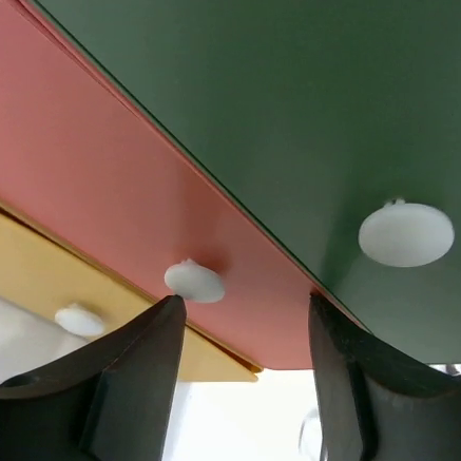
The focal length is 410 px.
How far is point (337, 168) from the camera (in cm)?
8.9
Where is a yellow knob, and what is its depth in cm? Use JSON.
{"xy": [78, 319], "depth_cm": 18.0}
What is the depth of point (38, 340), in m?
0.203
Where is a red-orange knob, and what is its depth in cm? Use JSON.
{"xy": [194, 281], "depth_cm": 13.8}
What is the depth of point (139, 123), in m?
0.091
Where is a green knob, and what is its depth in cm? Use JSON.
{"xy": [405, 234], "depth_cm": 9.3}
